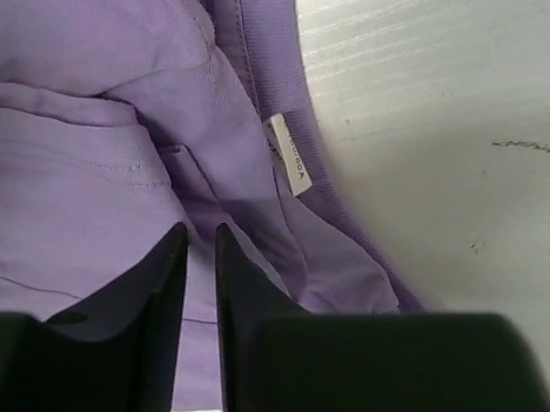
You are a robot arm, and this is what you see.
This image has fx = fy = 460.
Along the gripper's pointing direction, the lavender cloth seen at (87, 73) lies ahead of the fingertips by 3.6 cm.
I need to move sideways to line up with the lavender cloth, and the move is 3.6 cm left.
